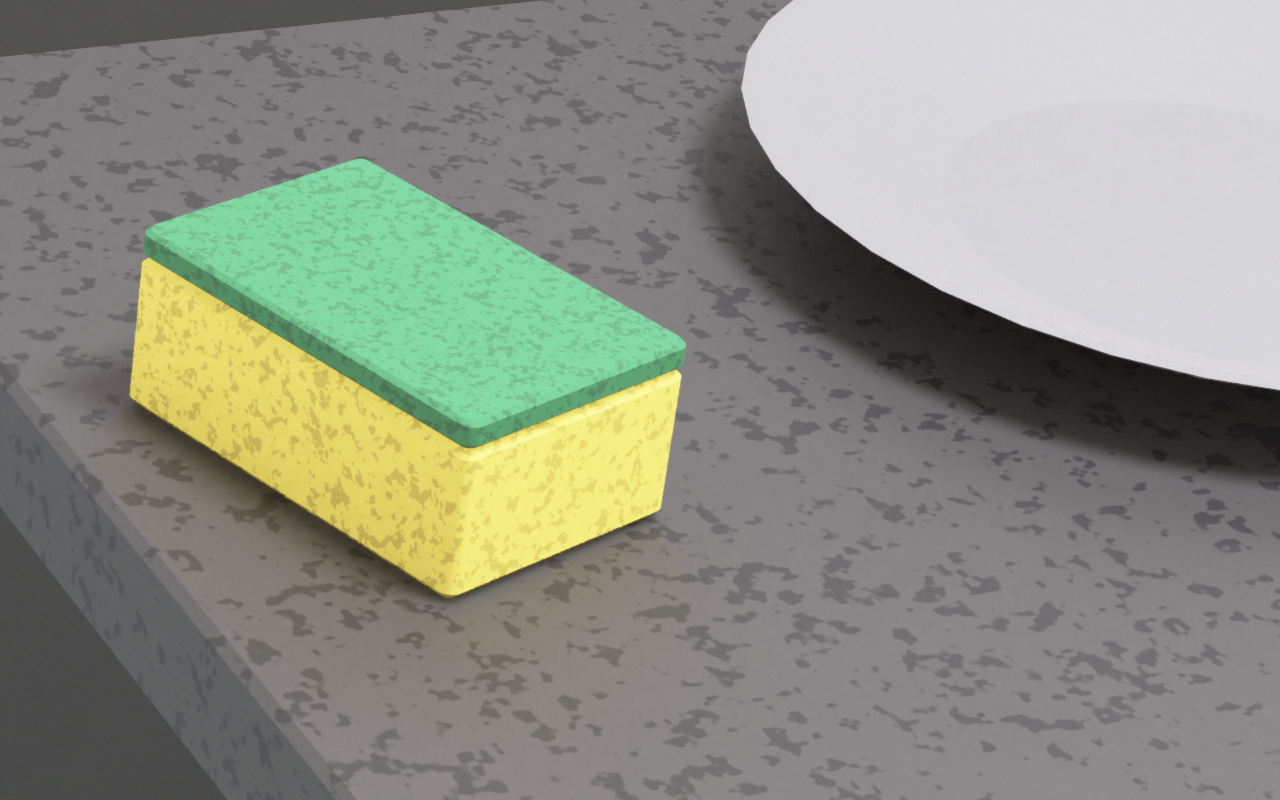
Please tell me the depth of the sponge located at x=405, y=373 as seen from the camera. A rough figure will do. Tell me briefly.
Roughly 892mm from the viewpoint.
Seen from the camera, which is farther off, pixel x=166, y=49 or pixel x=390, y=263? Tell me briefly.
Pixel x=166, y=49 is the farther one.
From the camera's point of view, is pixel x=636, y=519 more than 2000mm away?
nope
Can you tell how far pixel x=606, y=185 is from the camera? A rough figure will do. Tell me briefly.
It's roughly 1062mm from the lens.
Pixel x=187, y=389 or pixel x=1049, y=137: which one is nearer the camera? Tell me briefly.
Should be pixel x=187, y=389.
